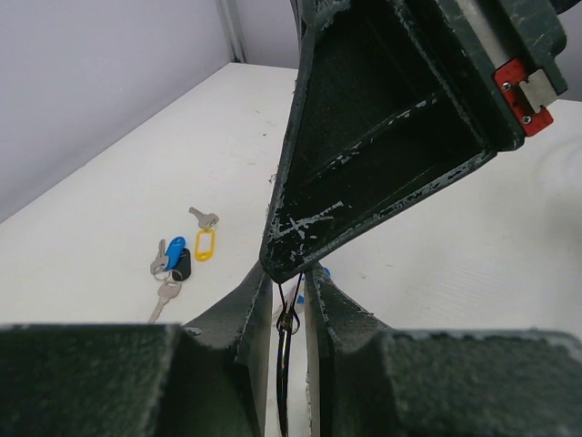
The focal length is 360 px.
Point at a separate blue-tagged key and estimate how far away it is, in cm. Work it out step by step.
Location: (176, 246)
Edges: (165, 269), (181, 236)
Apparent size = √((181 − 165)² + (269 − 236)²) = 37 px
True size ≈ 4.5 cm
Depth = focal length × true size / apparent size = 360 × 4.5 / 37 = 43.8 cm
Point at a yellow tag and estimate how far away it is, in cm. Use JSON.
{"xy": [201, 255], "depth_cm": 41.5}
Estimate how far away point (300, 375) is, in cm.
30.3
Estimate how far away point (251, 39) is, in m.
0.809
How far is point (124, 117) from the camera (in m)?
0.666
